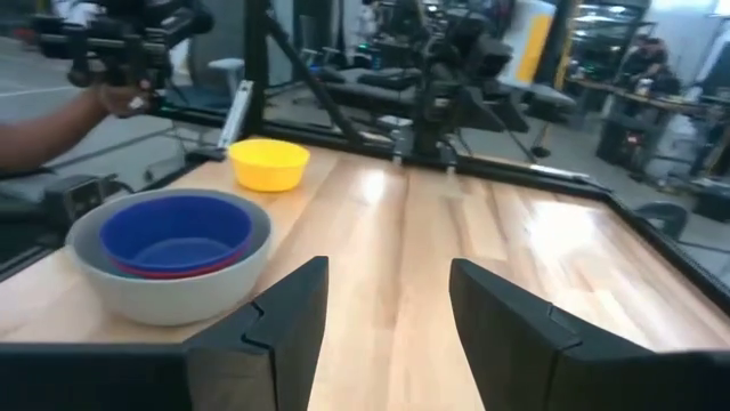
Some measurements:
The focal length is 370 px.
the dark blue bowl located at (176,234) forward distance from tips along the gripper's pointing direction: 248 millimetres
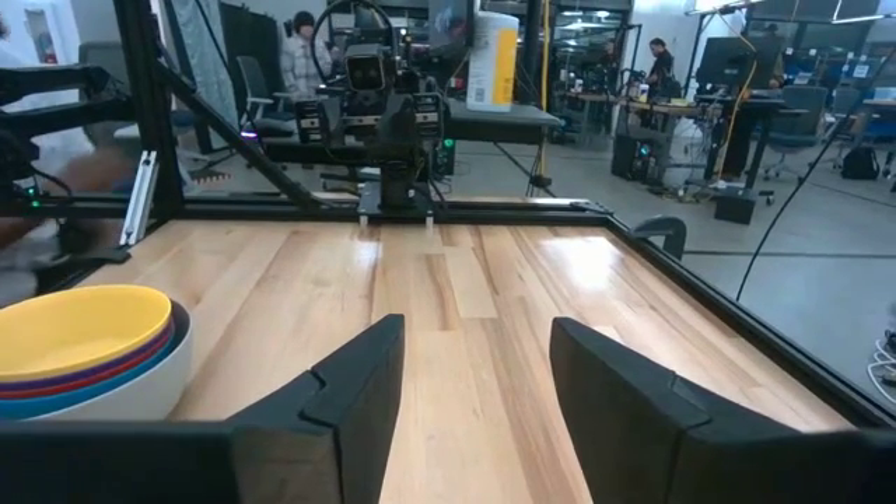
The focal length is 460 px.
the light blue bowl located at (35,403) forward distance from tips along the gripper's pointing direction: 120 millimetres
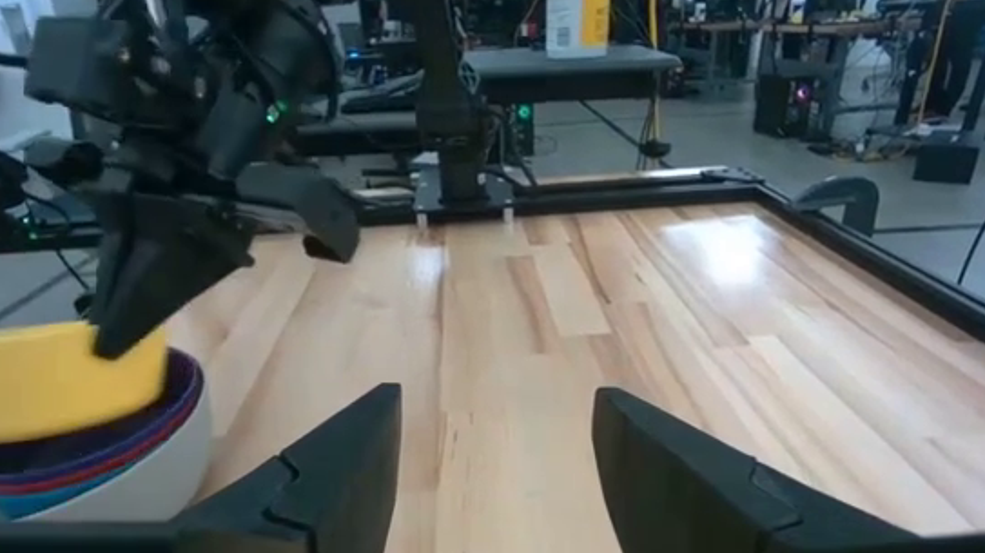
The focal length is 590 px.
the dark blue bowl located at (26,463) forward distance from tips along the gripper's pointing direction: 140 millimetres
